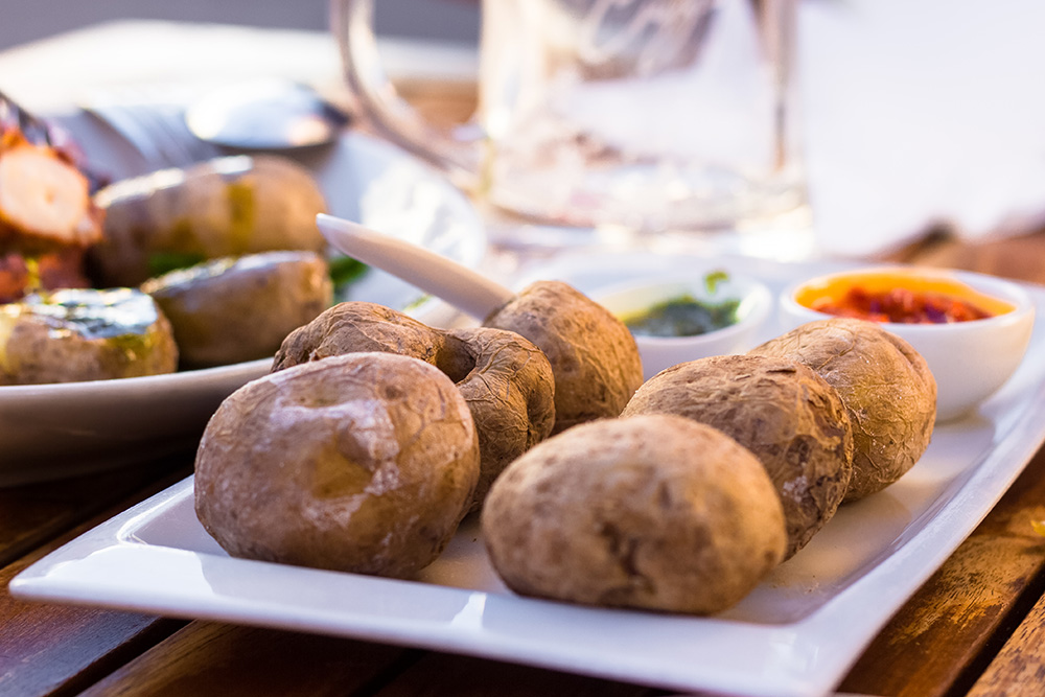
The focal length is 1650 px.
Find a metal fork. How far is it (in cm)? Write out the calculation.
Location: (152, 125)
Opposite edges: (98, 94), (210, 158)
Size in the image = sqrt((210 - 98)^2 + (158 - 94)^2) = 129 px
Actual size: about 5.1 cm
Distance = focal length * actual size / size in the image = 1650 * 5.1 / 129 = 65.2 cm
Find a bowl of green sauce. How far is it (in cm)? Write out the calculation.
Location: (690, 315)
Opposite edges: (596, 300), (771, 308)
Size in the image = sqrt((771 - 596)^2 + (308 - 300)^2) = 175 px
Actual size: about 5.1 cm
Distance = focal length * actual size / size in the image = 1650 * 5.1 / 175 = 48.1 cm
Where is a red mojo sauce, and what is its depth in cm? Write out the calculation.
Location: (900, 306)
Opposite edges: (814, 302), (992, 312)
Size in the image = sqrt((992 - 814)^2 + (312 - 302)^2) = 178 px
Actual size: about 4.8 cm
Distance = focal length * actual size / size in the image = 1650 * 4.8 / 178 = 44.5 cm
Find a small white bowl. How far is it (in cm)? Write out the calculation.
Location: (945, 344)
Opposite edges: (788, 287), (1022, 354)
Size in the image = sqrt((1022 - 788)^2 + (354 - 287)^2) = 243 px
Actual size: about 6.1 cm
Distance = focal length * actual size / size in the image = 1650 * 6.1 / 243 = 41.4 cm
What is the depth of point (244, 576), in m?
0.32
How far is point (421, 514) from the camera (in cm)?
32.8
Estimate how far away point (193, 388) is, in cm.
39.5
